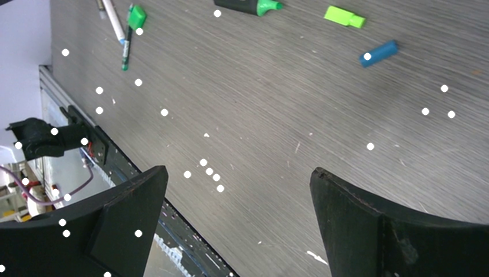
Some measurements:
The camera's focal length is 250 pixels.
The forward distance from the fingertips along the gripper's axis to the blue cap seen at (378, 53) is 12 cm.
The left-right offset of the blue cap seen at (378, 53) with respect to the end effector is 13 cm to the right.
